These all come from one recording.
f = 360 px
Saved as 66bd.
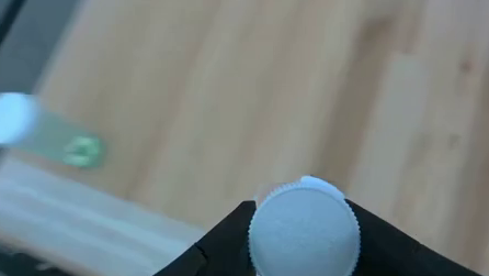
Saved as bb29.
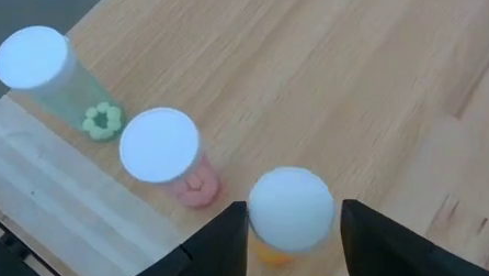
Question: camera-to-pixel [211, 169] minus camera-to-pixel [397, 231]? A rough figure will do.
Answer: The gap is 82 mm.

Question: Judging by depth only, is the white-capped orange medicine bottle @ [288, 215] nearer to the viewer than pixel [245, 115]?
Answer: Yes.

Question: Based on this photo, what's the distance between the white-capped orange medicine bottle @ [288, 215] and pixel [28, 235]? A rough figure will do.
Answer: Just about 138 mm.

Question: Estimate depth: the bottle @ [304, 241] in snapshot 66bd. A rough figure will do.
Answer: Approximately 78 mm.

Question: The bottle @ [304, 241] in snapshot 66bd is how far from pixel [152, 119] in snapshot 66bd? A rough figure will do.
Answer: Approximately 167 mm.

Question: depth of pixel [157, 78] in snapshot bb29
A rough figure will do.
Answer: Roughly 195 mm.

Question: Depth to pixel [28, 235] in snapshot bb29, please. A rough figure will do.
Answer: I'd estimate 171 mm.

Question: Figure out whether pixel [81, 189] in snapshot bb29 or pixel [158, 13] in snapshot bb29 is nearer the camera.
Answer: Pixel [81, 189] in snapshot bb29 sits closer.

